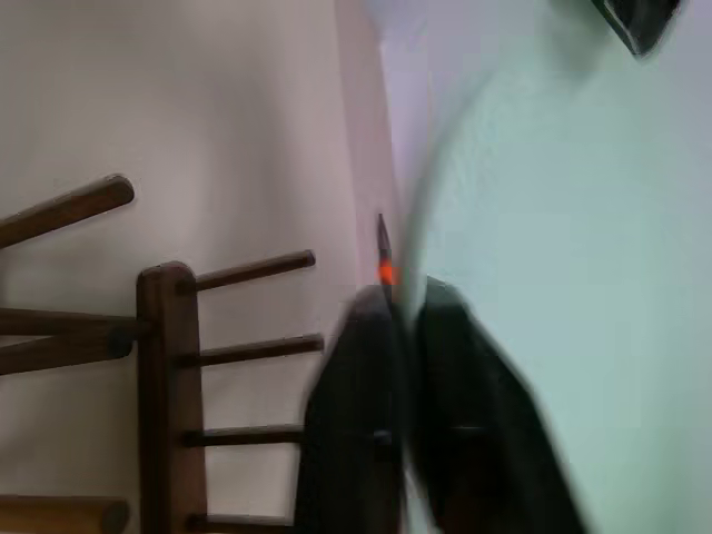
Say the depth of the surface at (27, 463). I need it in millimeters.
It's roughly 152 mm from the lens.
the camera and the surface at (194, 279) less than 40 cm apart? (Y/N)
Y
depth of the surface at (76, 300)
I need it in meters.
About 0.179 m from the camera.
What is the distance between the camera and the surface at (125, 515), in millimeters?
It's about 101 mm away.
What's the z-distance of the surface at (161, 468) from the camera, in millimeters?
Its depth is about 190 mm.
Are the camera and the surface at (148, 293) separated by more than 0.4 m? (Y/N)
N
